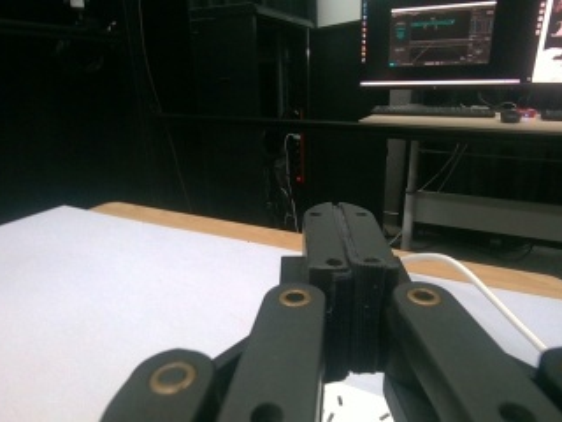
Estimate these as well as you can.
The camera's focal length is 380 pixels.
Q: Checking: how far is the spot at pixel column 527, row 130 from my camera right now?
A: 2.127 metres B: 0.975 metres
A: B
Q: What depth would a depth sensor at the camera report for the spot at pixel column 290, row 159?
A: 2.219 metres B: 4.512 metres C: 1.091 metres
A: A
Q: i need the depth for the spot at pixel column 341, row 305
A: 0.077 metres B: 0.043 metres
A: A
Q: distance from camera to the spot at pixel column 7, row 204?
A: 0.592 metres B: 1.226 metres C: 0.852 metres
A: C
